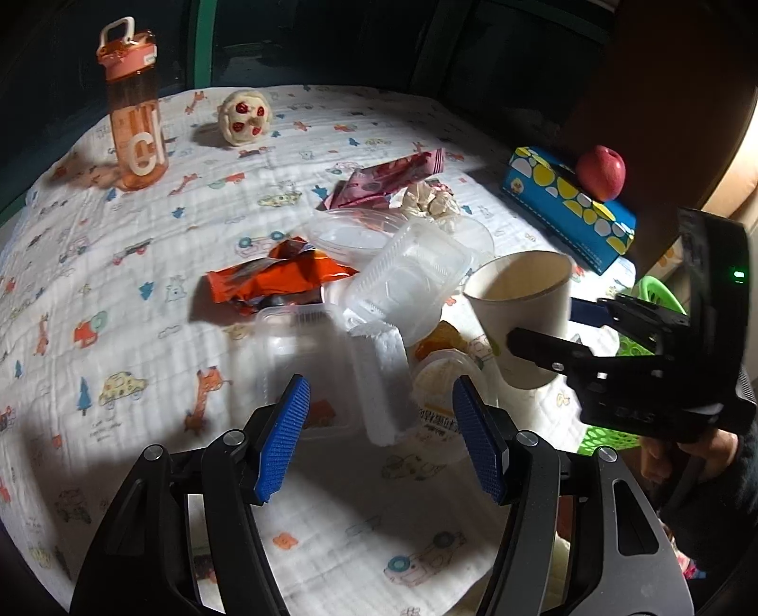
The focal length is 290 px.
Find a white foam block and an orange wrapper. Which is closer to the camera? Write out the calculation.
White foam block: pixel (380, 360), depth ≈ 14.6 cm
Orange wrapper: pixel (293, 272), depth ≈ 19.9 cm
Depths: 14.6 < 19.9
Closer: white foam block
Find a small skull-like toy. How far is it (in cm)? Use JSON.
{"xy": [246, 110], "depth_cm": 30.2}
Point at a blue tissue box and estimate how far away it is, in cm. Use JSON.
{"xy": [598, 230], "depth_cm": 31.8}
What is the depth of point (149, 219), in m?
0.23
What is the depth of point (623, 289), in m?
0.34
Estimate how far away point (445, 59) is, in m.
0.61
